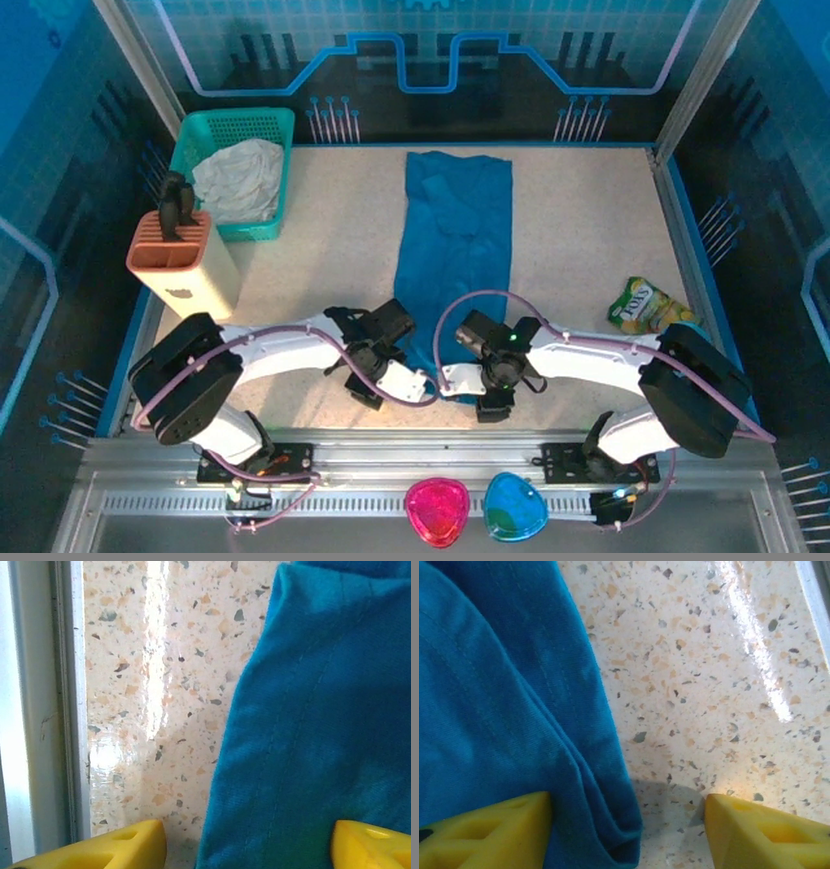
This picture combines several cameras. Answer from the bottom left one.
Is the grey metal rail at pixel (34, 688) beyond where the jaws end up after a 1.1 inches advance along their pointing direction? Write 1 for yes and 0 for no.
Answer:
0
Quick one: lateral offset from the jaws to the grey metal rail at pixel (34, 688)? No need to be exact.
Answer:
0.06 meters to the left.
